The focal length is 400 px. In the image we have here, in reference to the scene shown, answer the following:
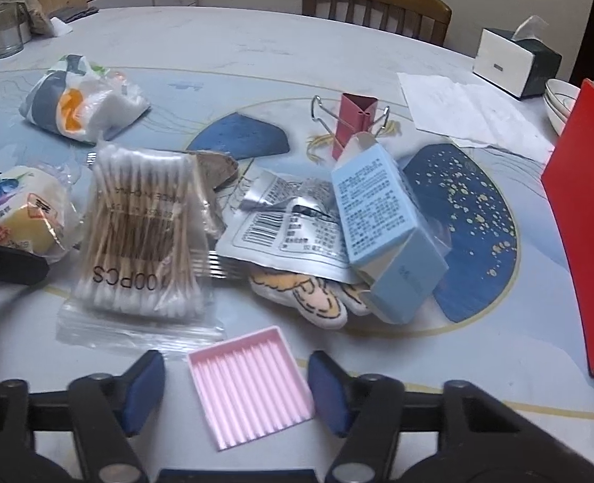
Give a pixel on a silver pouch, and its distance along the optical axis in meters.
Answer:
(284, 234), 0.185 meters

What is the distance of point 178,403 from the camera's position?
0.487ft

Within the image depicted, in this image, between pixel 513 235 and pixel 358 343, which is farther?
pixel 513 235

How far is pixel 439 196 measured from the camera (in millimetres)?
271

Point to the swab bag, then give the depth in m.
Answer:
[140, 234], 0.160 m

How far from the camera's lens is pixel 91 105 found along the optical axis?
0.847 ft

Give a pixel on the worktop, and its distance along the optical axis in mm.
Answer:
(486,373), 176 mm

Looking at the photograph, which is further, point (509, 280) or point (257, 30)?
point (257, 30)

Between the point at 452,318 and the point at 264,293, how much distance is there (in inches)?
3.99

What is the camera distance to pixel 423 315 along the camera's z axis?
0.646 feet

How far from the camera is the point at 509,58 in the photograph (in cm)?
44.7

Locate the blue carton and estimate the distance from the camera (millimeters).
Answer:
[385, 224], 155 millimeters

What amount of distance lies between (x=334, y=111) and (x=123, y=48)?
30.2 cm

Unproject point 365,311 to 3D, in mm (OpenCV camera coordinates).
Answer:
(29, 28, 163)

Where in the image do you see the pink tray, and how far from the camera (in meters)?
(252, 386), 0.157 meters

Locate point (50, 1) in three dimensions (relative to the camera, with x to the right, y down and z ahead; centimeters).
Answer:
(-49.1, -52.4, 60.4)

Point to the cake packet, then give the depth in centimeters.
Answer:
(17, 213), 15.6 centimeters

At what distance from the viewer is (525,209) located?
281 mm

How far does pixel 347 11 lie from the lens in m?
1.100

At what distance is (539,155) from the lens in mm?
352

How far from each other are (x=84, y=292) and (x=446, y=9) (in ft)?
3.777

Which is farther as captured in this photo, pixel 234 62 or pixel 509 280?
pixel 234 62

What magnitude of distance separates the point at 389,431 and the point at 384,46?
0.562 meters
